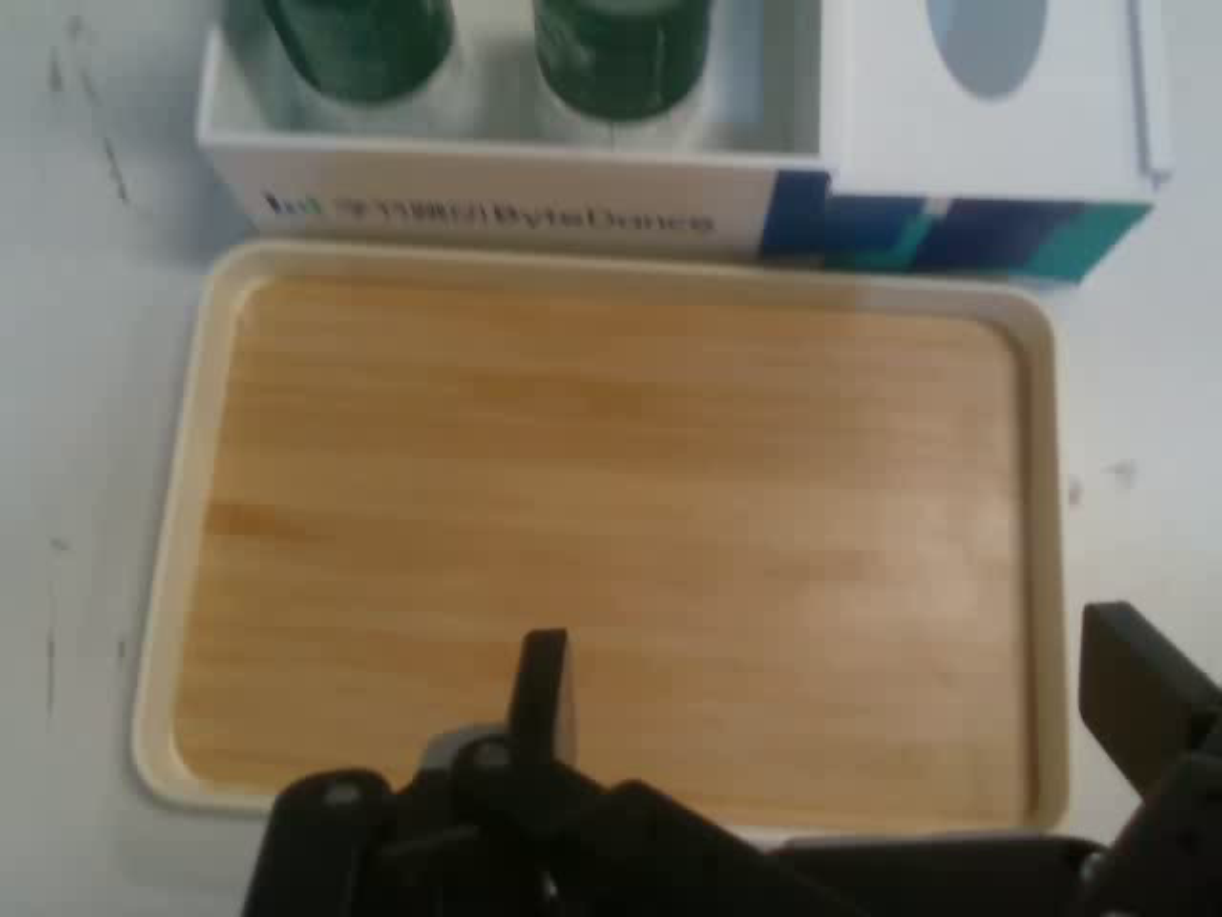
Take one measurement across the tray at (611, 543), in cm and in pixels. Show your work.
Actual size ≈ 30.5 cm
Opposite edges: (165, 521), (1059, 566)
Size in the image = sqrt((1059 - 165)^2 + (566 - 521)^2) = 895 px
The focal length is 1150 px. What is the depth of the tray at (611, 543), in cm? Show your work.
Distance = focal length * actual size / size in the image = 1150 * 30.5 / 895 = 39.2 cm
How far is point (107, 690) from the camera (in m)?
0.390
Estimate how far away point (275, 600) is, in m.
0.395
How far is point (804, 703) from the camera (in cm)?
39.0
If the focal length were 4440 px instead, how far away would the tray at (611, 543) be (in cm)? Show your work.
Distance = focal length * actual size / size in the image = 4440 * 30.5 / 895 = 151.3 cm
